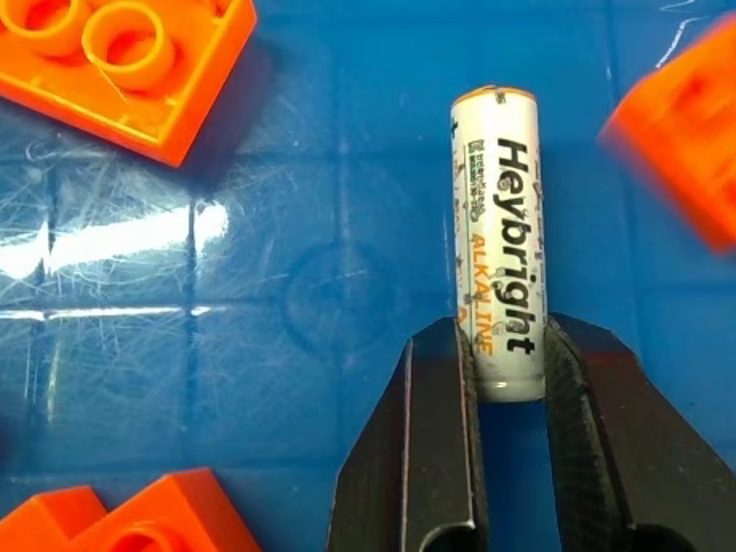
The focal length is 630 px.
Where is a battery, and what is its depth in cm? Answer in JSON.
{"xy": [495, 122], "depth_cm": 10.2}
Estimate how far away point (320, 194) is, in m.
0.115
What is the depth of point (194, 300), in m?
0.110
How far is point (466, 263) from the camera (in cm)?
10.1
